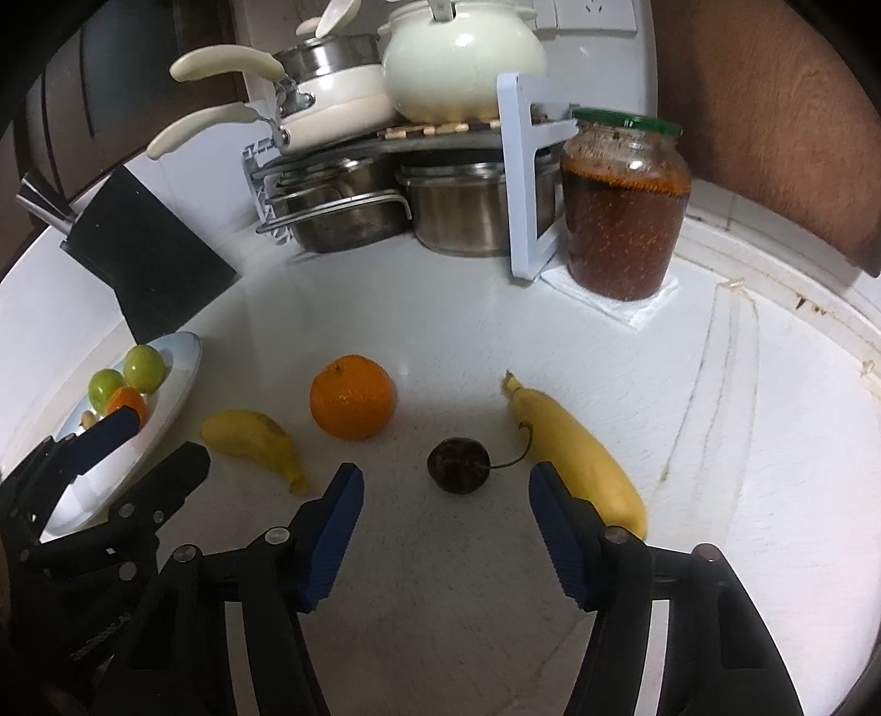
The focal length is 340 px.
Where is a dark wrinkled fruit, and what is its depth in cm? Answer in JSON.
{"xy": [460, 461], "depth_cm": 14.5}
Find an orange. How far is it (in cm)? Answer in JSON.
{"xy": [353, 391], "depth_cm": 16.8}
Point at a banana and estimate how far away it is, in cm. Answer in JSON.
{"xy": [240, 433], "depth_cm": 17.0}
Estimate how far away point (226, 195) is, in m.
0.385
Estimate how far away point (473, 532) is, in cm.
14.3
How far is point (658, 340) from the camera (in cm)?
21.0
